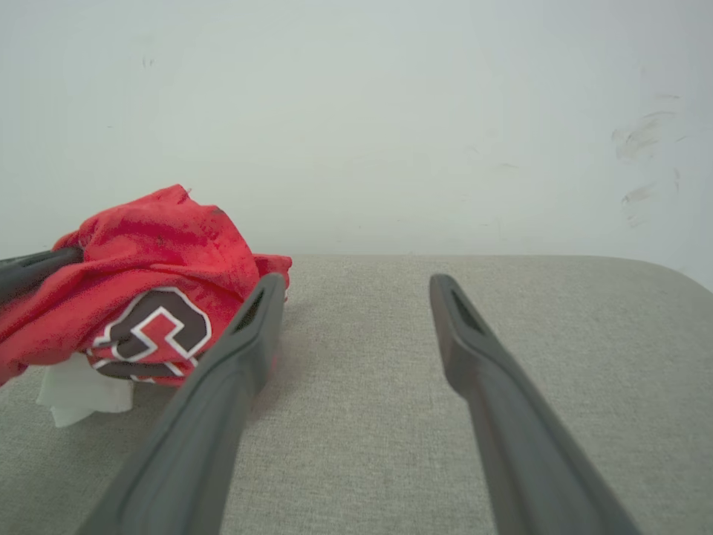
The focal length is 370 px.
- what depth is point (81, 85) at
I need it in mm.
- 556 millimetres
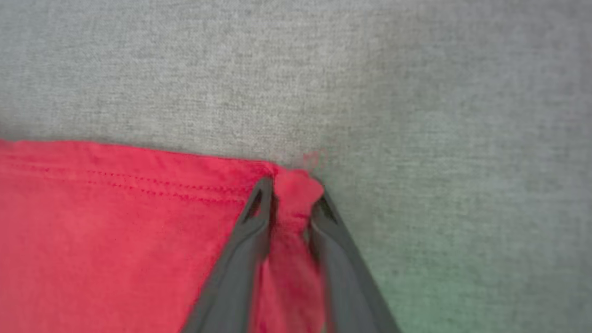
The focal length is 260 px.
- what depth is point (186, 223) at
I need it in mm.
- 93 millimetres
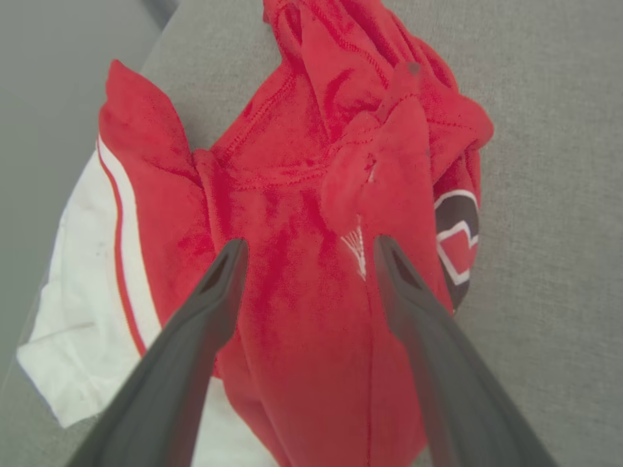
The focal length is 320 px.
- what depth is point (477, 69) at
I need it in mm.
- 211 millimetres
